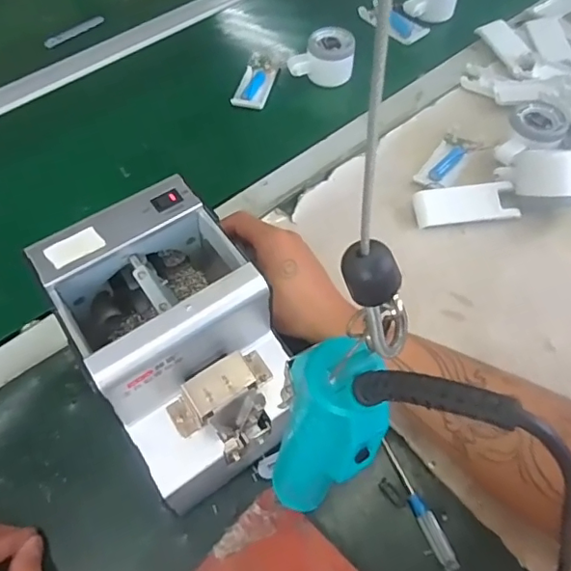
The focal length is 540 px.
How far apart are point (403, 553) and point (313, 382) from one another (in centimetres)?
26.1

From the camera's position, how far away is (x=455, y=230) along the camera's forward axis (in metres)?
0.56

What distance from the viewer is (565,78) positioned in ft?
2.14

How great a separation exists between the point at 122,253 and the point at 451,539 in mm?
315

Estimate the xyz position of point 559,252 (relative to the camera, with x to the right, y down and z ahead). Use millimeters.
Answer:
(272, -35, 541)

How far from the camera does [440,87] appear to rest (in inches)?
26.25

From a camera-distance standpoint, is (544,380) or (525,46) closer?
(544,380)

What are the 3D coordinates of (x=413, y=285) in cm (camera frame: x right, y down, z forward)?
(12.3, -0.2, 52.6)

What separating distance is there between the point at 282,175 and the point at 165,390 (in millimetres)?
300

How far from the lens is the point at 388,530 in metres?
0.42

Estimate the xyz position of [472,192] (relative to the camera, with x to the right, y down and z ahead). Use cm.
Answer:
(19.0, -9.7, 54.8)

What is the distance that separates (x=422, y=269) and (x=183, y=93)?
1.163ft

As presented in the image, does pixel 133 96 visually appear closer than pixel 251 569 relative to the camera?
No

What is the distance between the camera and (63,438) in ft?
1.45

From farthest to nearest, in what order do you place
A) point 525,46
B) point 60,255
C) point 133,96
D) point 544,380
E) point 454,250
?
point 525,46
point 133,96
point 454,250
point 544,380
point 60,255

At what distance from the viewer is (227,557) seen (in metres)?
0.37

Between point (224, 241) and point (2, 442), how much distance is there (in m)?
0.25

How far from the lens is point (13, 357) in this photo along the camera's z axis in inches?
18.73

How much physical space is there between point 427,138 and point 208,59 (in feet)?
0.94

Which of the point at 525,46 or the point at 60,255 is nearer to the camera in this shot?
the point at 60,255

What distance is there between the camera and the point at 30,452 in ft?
1.42

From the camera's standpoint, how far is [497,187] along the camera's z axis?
21.82 inches

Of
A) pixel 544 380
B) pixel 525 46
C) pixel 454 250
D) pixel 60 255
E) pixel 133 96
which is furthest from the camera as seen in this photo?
pixel 525 46
